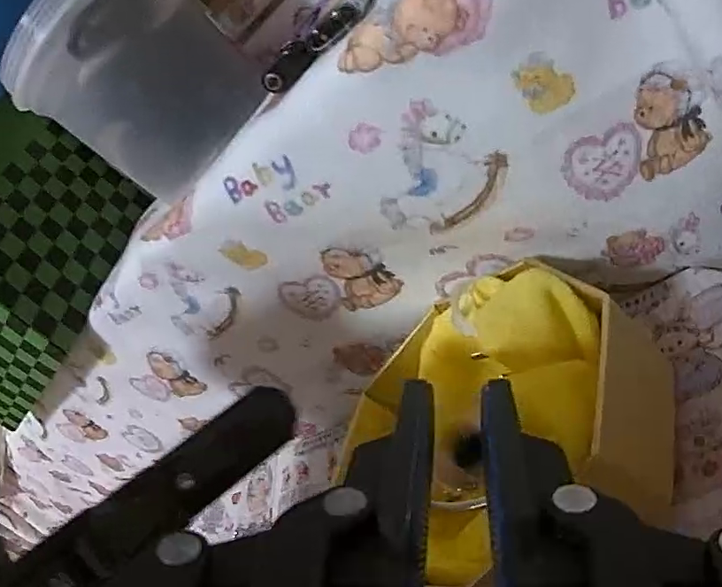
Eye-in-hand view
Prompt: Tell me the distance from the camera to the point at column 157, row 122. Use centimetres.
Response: 20.2 cm

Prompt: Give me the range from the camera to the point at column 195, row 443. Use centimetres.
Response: 14.1 cm

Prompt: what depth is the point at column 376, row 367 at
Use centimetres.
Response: 25.4 cm

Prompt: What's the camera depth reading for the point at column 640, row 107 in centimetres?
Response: 14.4 cm

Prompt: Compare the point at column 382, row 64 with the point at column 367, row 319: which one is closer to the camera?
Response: The point at column 382, row 64

